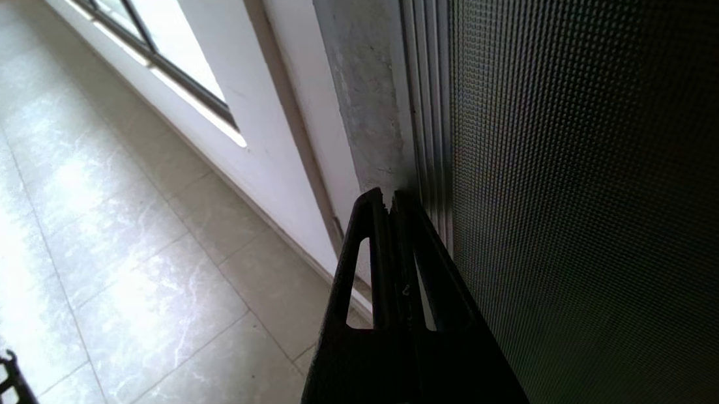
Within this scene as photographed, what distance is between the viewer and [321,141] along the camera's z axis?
949mm

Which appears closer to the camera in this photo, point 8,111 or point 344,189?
point 344,189

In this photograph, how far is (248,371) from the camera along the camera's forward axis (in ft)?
4.649

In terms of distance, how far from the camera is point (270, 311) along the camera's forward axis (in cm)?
155.6

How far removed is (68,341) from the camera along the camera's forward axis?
163.4 cm

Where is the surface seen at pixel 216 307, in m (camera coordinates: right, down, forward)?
(-0.554, 0.409, 1.614)

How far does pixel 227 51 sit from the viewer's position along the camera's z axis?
989 millimetres

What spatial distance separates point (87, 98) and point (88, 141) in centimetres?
59.3

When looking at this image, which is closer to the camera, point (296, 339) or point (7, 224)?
point (296, 339)

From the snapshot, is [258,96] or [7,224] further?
[7,224]

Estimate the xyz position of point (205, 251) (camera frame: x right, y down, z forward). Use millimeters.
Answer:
(-672, 213, 1819)

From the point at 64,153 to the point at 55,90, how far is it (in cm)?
96.0

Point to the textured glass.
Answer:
(585, 208)

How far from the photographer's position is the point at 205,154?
2.120m

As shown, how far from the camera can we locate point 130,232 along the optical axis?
198.3 centimetres

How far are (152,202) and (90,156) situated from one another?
28.78 inches

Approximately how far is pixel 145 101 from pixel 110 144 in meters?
0.424

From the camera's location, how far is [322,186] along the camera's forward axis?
1.105m
